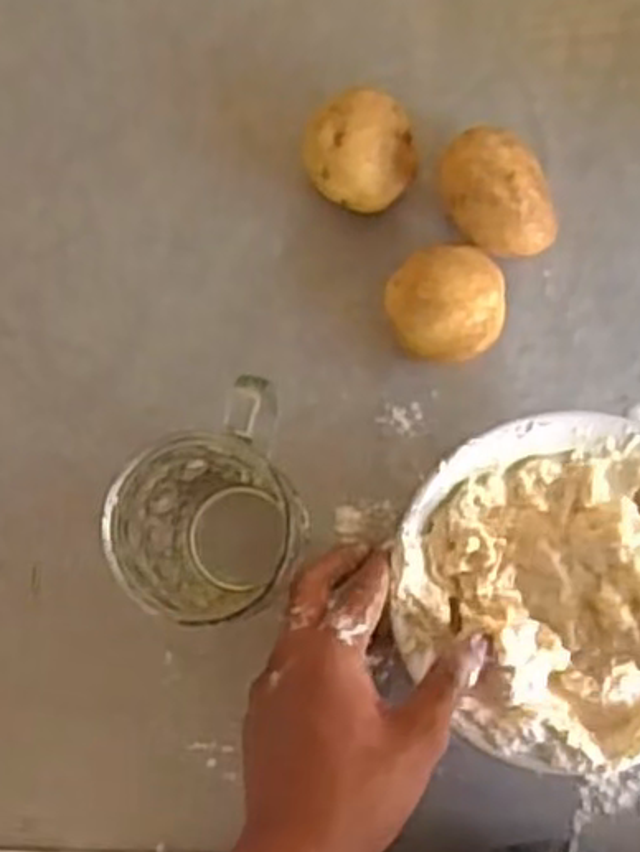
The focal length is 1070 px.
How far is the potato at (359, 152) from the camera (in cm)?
51.3
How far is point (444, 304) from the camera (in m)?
0.48
